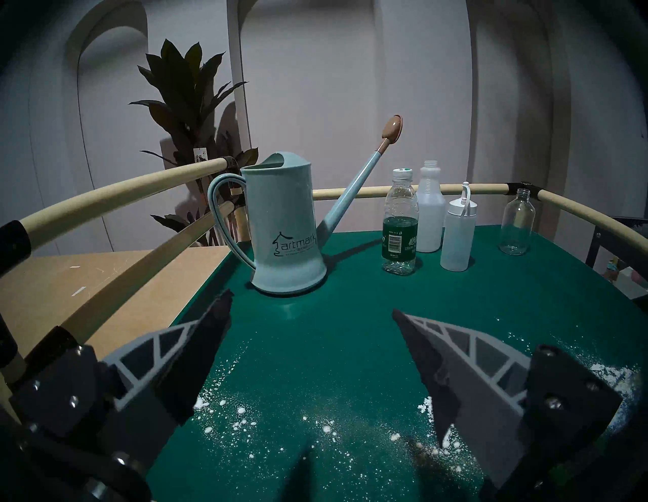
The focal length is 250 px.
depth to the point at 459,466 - 162 mm
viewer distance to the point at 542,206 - 1592 mm
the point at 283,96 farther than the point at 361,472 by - 1224 mm
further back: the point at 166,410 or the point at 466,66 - The point at 466,66
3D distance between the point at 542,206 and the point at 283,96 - 1988 mm
